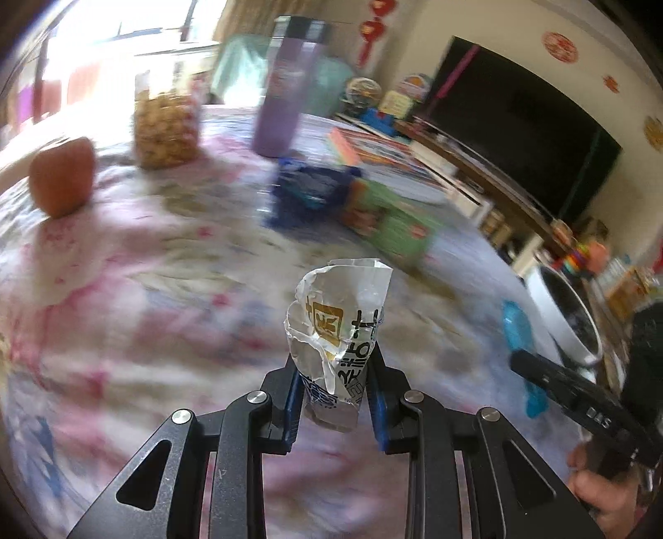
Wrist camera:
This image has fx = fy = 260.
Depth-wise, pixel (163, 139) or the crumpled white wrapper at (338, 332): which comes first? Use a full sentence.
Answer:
When pixel (163, 139) and the crumpled white wrapper at (338, 332) are compared by distance to the camera, the closer is the crumpled white wrapper at (338, 332).
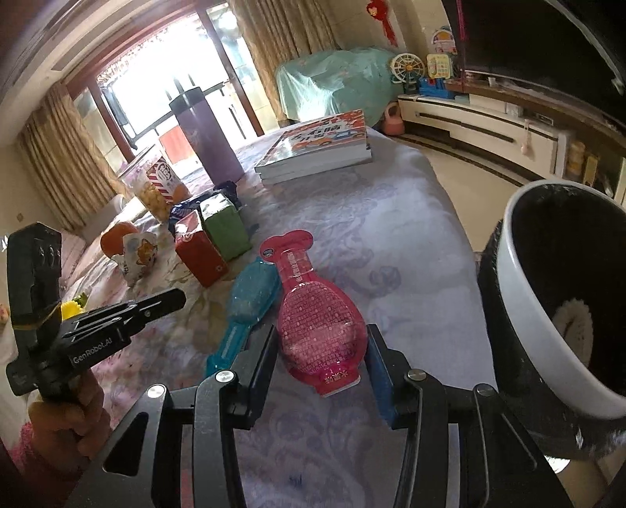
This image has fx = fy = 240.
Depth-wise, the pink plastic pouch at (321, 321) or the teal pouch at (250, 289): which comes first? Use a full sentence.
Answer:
When the pink plastic pouch at (321, 321) and the teal pouch at (250, 289) are compared by distance to the camera, the closer is the pink plastic pouch.
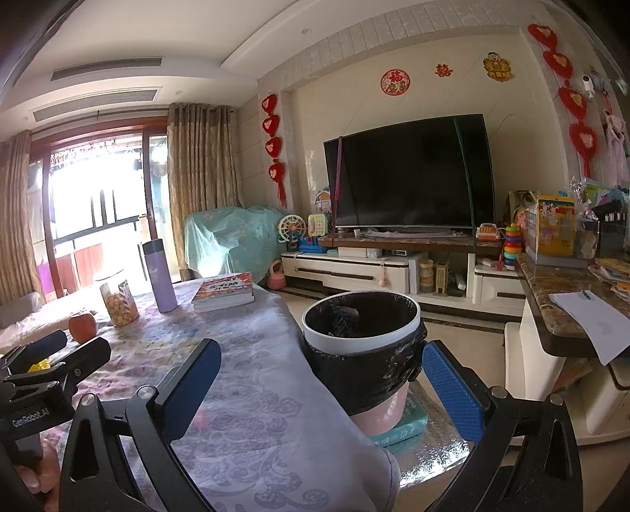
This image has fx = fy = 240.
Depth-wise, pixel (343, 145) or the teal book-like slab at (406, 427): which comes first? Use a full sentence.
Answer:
When pixel (343, 145) and the teal book-like slab at (406, 427) are compared by distance to the camera, the closer is the teal book-like slab at (406, 427).
